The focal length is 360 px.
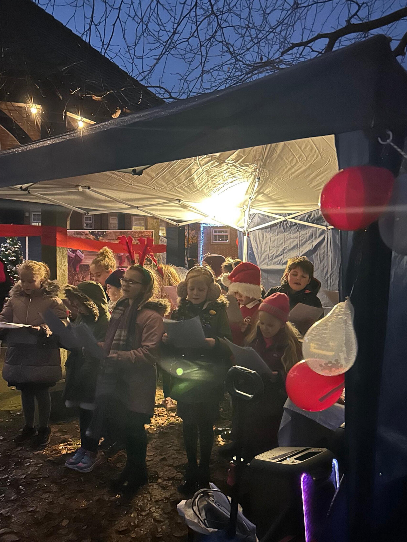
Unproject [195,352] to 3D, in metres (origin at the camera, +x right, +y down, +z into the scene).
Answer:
(-0.06, 0.59, 2.59)

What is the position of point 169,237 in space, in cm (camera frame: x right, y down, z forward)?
(-98, -96, 1060)

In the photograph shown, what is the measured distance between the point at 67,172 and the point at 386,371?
6.52ft

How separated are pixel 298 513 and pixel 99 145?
6.73 ft

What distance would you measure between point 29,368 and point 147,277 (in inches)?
57.6

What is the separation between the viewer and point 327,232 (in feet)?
22.3

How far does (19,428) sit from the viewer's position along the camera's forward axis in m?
3.72

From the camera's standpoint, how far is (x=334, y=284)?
6777 millimetres

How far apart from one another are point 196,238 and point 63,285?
77.5ft

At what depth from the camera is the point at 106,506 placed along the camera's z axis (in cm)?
248

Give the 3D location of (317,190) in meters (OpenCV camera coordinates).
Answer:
(1.53, -1.07, 4.95)

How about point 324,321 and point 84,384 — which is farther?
point 84,384

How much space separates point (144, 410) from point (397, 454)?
1.73 m

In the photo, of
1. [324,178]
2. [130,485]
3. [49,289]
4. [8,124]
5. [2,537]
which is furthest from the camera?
[8,124]

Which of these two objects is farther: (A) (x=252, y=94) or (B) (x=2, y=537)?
(B) (x=2, y=537)

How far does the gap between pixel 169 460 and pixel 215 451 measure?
1.45ft

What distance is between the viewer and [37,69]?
736cm

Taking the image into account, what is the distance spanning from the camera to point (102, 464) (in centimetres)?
306

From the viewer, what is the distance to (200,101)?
5.98 feet

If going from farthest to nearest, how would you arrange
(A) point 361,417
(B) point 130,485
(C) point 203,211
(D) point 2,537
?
(C) point 203,211
(B) point 130,485
(D) point 2,537
(A) point 361,417

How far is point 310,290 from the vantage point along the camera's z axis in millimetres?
3564

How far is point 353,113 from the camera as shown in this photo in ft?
4.66

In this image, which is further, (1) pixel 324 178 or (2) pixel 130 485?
(1) pixel 324 178
